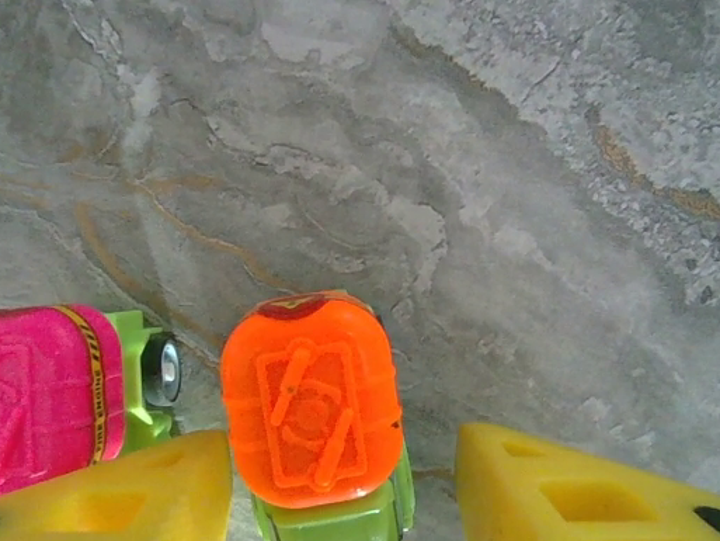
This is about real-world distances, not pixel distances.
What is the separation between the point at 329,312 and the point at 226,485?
0.038 meters

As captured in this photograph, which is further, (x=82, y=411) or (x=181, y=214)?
(x=181, y=214)

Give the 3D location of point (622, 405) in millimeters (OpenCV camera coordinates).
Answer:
(52, 27, 111)

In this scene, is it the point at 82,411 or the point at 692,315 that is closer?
the point at 82,411

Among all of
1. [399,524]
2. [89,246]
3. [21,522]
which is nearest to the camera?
[21,522]

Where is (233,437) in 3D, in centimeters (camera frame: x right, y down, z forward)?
(-1.8, 2.4, 7.8)

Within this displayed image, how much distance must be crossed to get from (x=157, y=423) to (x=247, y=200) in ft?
0.151

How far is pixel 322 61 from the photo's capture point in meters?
0.106

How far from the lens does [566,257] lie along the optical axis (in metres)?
0.109

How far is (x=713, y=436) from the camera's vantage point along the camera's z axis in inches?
4.38

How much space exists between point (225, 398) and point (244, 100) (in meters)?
0.060

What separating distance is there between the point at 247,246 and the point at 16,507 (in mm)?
59

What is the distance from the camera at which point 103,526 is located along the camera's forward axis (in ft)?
0.240

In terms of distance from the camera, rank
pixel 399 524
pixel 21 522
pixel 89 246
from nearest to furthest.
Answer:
pixel 21 522 < pixel 399 524 < pixel 89 246

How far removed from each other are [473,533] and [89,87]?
0.356 ft

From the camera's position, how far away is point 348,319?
0.255 ft

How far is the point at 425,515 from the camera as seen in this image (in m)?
0.114

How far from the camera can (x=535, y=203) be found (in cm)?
10.8

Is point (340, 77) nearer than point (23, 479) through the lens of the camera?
No

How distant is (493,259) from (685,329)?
0.131 ft

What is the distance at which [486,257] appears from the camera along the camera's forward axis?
0.109m

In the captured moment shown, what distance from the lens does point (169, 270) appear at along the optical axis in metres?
0.110

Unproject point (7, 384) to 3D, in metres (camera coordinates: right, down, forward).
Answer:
(-0.051, 0.017, 0.078)
